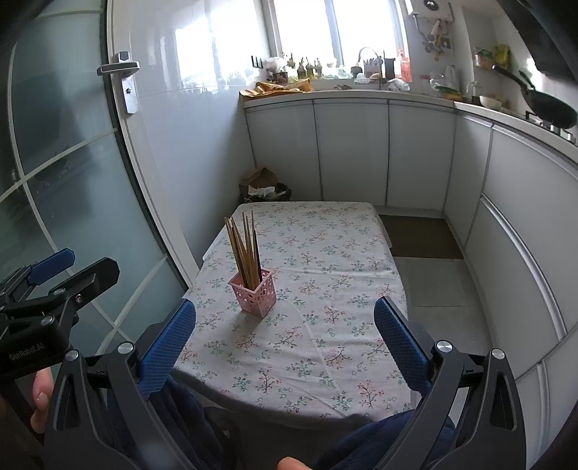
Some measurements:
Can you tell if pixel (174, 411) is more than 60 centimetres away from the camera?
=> No.
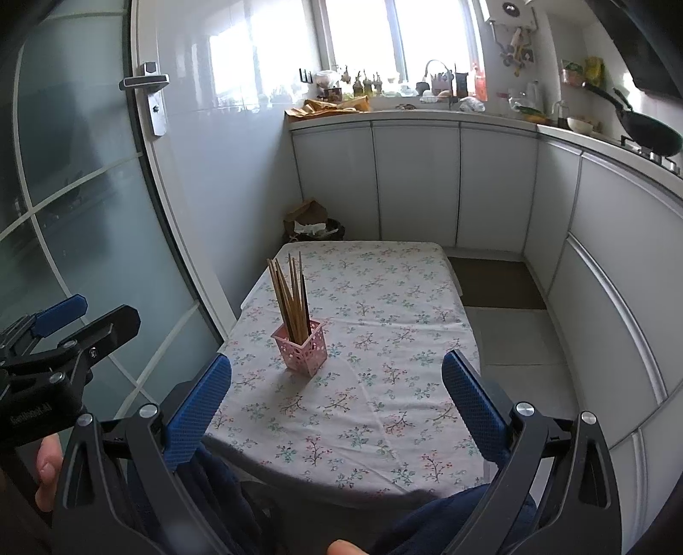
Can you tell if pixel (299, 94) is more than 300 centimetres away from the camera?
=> No.
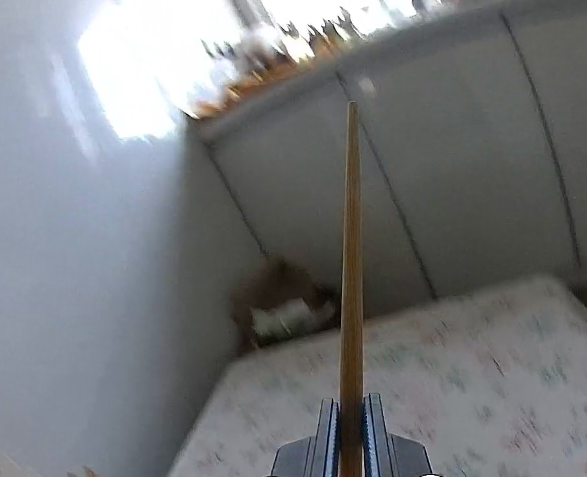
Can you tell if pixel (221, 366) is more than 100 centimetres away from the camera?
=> No.
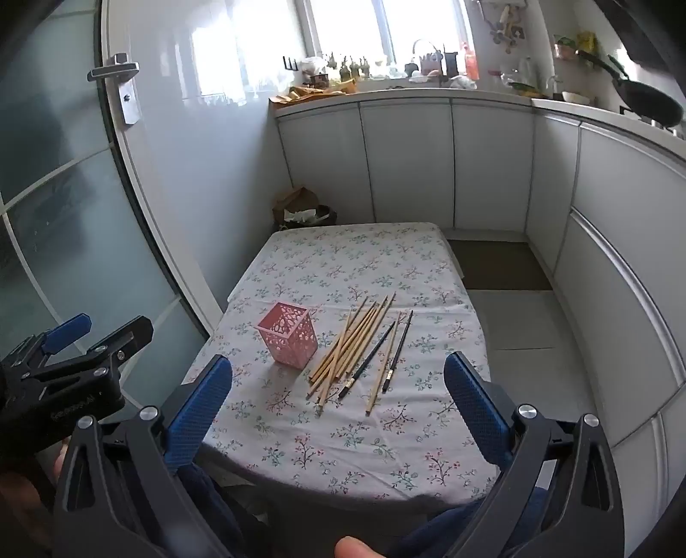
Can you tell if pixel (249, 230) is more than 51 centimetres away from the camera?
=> Yes.
